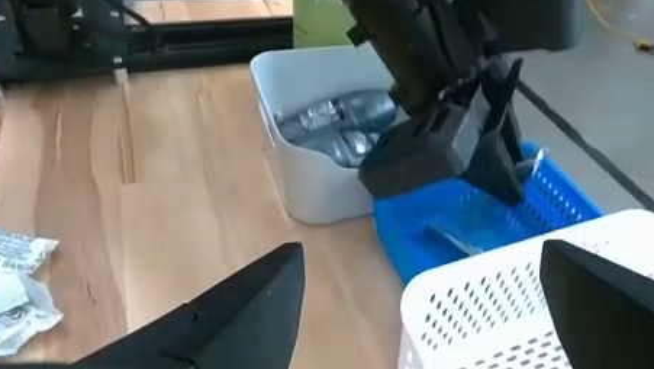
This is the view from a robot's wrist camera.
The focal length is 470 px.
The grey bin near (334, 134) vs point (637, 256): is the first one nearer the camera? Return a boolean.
False
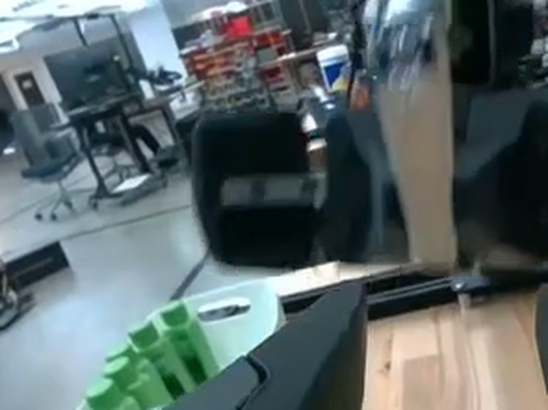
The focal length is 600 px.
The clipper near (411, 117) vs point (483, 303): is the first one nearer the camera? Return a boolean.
True
